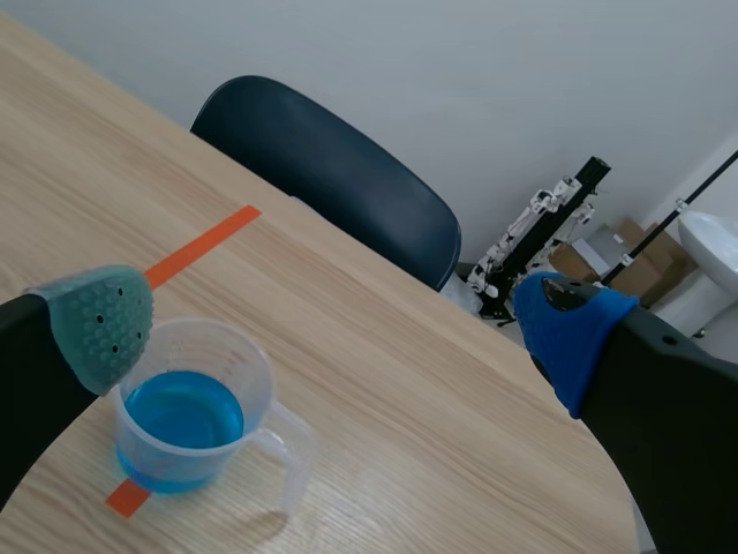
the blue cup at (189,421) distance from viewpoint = 0.32 m
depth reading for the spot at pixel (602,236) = 2.17 m
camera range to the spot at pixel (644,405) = 0.08 m
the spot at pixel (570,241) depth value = 2.08 m
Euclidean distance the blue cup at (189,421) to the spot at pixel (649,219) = 2.49 m
